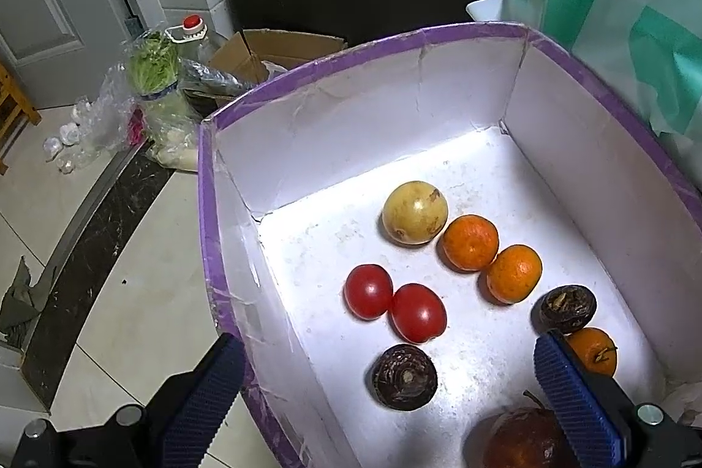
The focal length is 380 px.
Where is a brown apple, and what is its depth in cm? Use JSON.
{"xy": [525, 459], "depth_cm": 16.2}
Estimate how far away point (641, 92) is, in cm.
17.6
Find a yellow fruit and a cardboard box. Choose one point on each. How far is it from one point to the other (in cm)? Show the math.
Yellow fruit: pixel (413, 212), depth ≈ 24.0 cm
Cardboard box: pixel (268, 52), depth ≈ 73.8 cm
Difference across the image ≈ 48.9 cm
Depth difference = 73.8 - 24.0 = 49.8 cm
Total distance = sqrt(difference across the image^2 + depth difference^2) = sqrt(48.9^2 + 49.8^2) = 69.8 cm
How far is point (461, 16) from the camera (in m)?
0.56
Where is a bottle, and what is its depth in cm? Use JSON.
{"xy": [188, 33], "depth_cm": 61.7}
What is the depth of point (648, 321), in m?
0.24
